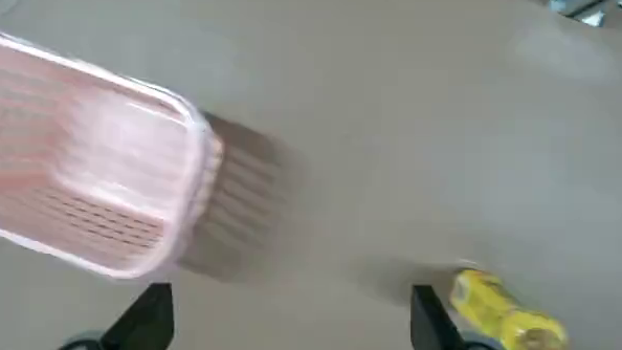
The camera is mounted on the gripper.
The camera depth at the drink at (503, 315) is 41 cm.
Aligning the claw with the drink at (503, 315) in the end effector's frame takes 19 cm to the right and 14 cm down.
